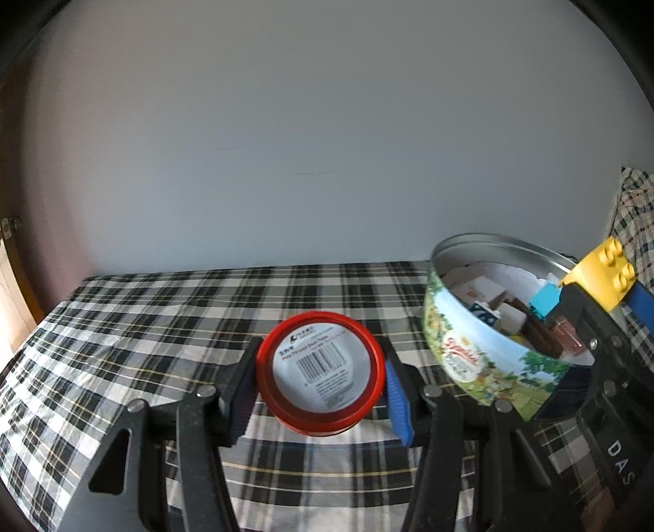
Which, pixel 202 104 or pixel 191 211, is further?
pixel 191 211

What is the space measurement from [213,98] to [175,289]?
0.303 m

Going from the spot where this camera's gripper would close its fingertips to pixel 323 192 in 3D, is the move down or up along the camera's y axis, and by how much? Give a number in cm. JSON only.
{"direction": "up", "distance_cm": 16.2}

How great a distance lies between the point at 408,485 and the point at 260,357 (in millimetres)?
131

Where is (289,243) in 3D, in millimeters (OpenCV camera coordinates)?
(-49, -57, 392)

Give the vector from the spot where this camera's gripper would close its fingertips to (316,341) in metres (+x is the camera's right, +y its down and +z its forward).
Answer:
(-0.001, -0.009, -0.026)

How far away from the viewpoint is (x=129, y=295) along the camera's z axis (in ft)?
1.119

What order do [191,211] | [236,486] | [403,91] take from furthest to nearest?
[191,211] → [403,91] → [236,486]

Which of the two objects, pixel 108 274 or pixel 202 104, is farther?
pixel 108 274

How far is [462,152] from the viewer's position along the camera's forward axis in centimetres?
30.1

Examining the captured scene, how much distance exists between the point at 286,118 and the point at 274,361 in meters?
0.325

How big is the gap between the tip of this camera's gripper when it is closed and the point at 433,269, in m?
0.142

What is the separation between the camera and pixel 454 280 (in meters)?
0.307

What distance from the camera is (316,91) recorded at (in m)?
0.273

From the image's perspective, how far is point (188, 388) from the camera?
7.50 inches

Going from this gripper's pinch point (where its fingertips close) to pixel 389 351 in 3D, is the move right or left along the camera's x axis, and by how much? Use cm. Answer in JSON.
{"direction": "right", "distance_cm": 2.9}

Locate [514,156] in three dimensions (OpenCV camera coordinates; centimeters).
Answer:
(33.0, -20.9, 28.9)

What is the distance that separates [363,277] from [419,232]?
12.2cm

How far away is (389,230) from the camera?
0.375 m

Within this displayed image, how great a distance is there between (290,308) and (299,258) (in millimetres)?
126

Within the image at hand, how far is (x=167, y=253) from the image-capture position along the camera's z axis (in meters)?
0.407

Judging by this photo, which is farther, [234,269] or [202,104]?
[234,269]

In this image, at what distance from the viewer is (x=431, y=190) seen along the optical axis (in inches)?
13.30

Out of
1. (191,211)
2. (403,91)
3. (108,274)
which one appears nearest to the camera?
(403,91)

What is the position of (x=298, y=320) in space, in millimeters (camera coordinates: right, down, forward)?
(-10, 18, 111)

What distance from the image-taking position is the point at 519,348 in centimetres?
12.2

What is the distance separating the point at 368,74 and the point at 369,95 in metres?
0.034
